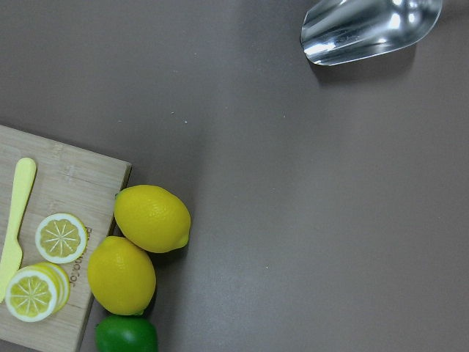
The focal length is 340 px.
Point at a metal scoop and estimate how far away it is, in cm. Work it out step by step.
Pixel: (342, 31)
Edge pixels: (301, 32), (428, 32)
Apparent size = 428 − 301 = 127 px
Actual size ≈ 13.6 cm
Distance = focal length × actual size ÷ apparent size = 340 × 13.6 ÷ 127 = 36.4 cm
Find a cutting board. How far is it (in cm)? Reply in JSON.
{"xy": [78, 181], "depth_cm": 39.5}
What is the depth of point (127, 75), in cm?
41.3
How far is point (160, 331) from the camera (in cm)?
40.8
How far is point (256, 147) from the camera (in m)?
0.411
